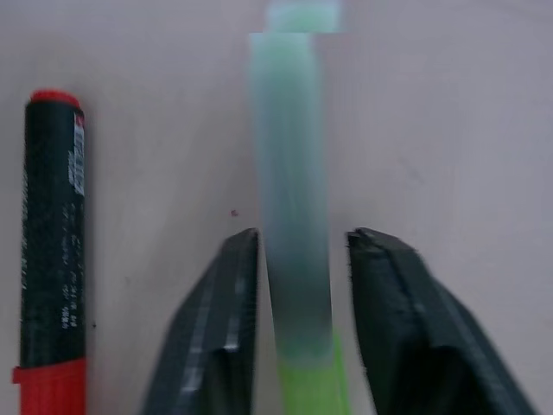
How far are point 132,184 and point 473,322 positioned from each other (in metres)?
0.115

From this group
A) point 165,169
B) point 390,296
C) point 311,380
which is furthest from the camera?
point 165,169

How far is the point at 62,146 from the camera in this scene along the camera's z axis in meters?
0.115

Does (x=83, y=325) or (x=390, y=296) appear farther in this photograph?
(x=83, y=325)

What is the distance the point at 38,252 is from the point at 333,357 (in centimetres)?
9.6

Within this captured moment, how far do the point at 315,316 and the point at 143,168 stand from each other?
0.277 feet

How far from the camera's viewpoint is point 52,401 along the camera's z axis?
0.332ft

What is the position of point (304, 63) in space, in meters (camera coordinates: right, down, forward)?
(0.008, -0.036, 0.085)

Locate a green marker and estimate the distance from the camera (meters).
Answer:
(292, 199), 0.086 meters

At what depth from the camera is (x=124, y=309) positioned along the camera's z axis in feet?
0.391

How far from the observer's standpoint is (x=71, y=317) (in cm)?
10.8

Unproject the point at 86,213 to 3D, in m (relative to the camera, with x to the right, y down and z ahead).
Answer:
(-0.069, 0.002, 0.127)

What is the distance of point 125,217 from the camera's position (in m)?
0.125

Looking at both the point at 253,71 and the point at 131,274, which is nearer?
the point at 253,71

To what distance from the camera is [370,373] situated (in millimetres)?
75

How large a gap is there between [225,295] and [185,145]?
79 mm

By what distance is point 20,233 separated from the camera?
12.5 centimetres

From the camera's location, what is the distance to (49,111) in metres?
0.115
